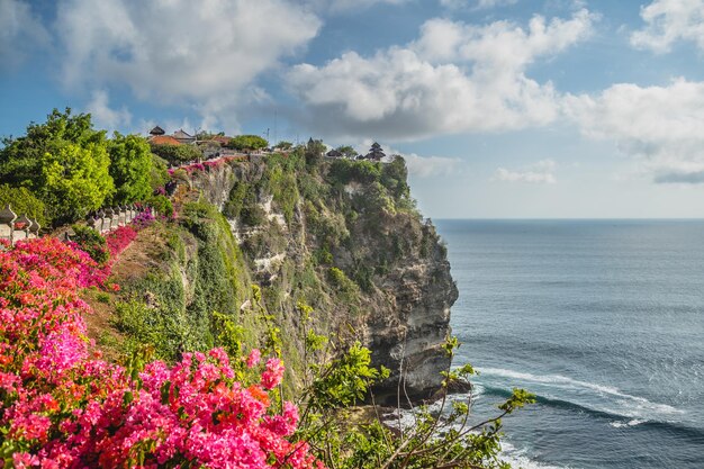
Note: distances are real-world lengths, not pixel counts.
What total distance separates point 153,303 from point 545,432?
1767 inches

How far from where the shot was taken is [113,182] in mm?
38688

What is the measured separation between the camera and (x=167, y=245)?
3183cm

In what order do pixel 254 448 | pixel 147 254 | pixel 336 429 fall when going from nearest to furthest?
pixel 254 448
pixel 336 429
pixel 147 254

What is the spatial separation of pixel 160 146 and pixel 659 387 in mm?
66388

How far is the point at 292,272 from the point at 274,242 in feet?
15.0

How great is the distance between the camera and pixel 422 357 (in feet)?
221

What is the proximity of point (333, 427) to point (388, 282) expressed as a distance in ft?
187

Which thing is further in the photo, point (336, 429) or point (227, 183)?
point (227, 183)

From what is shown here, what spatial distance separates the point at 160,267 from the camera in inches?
1091

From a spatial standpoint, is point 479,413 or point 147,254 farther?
point 479,413

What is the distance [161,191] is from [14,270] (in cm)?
3144

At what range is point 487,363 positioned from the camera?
7300 centimetres

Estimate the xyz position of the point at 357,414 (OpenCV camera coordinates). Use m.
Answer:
(0.52, 18.66, 54.09)

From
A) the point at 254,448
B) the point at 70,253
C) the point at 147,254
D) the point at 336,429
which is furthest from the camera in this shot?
the point at 147,254

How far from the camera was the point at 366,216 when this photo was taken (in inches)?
2864

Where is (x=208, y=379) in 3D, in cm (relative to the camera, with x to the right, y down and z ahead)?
(-214, 216, 778)

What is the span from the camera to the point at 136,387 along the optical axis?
7871 millimetres

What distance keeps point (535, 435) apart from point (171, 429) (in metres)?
53.9

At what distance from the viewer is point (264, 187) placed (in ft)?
197

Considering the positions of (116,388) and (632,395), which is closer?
(116,388)

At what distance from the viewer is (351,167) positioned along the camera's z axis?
2960 inches

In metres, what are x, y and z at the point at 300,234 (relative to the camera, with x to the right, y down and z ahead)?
(-6.38, 0.00, 65.06)
